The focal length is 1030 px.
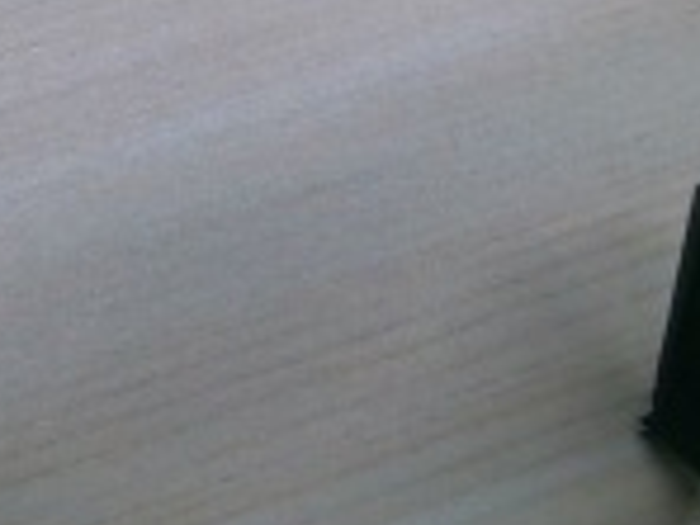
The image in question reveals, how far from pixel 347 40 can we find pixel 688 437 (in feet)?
0.172

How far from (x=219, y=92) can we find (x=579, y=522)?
55 millimetres

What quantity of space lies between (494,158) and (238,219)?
0.094ft

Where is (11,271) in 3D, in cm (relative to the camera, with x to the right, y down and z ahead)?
(-3.4, 0.1, 10.1)

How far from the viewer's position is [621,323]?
112mm

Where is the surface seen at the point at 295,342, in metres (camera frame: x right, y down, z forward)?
(-0.006, 0.008, 0.105)

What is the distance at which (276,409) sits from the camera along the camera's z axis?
0.102m

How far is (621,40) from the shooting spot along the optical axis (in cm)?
12.6

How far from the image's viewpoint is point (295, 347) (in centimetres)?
10.5

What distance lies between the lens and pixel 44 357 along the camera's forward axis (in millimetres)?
99

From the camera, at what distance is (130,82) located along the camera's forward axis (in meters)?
0.111

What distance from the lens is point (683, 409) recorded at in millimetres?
103

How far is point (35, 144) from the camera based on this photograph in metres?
0.106

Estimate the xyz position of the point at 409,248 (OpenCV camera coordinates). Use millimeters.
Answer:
(5, -2, 111)

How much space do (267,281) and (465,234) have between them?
0.021 metres

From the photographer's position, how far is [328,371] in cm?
10.4
